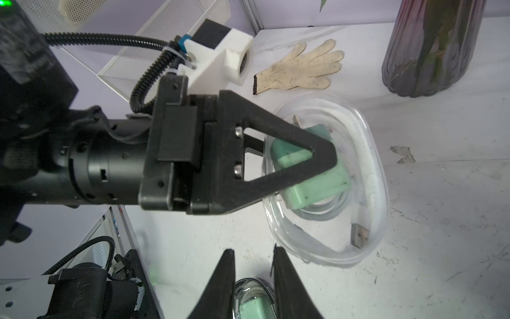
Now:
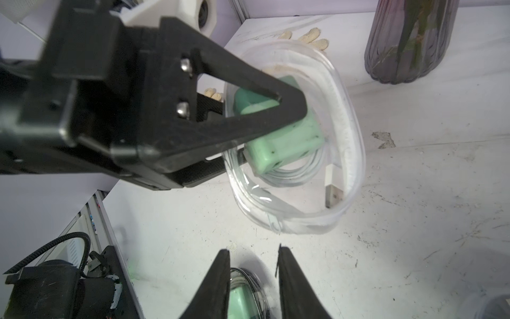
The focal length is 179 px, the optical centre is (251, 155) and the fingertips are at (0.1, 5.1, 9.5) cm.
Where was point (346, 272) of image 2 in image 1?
[365, 288]
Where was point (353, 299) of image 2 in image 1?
[373, 316]
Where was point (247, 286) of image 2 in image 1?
[265, 297]
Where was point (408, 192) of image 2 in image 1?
[429, 209]
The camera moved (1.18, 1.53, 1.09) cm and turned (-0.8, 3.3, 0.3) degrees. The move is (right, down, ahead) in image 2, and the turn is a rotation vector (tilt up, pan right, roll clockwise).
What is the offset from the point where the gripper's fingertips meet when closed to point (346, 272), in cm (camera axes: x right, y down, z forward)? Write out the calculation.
In image 1: (365, 288)
Lens distortion: small
With the camera's turn undone = (365, 288) rotated by (0.8, -3.3, -0.3) degrees = (351, 279)
Disparity in y = 279 - 272 = 7 px, too small to triangulate
Depth by eye ≈ 21.7 cm
Right of the camera ≈ 11.5 cm
Down from the camera ≈ 13.2 cm
From the fingertips = (right, down, depth) - fingertips = (11.5, 13.2, 21.7) - (0.1, 5.1, 9.5) = (11.4, 8.1, 12.2) cm
Between the fingers? no
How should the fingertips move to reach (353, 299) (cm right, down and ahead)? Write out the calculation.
In image 1: (373, 316)
Lens distortion: small
With the camera's turn undone = (373, 316) rotated by (0.8, -3.3, -0.3) degrees = (358, 305)
Disparity in y = 305 - 299 = 6 px, too small to triangulate
Depth by eye ≈ 20.4 cm
Right of the camera ≈ 11.7 cm
Down from the camera ≈ 15.3 cm
From the fingertips = (right, down, depth) - fingertips = (11.7, 15.3, 20.4) - (0.1, 5.1, 9.5) = (11.6, 10.2, 10.9) cm
Between the fingers? no
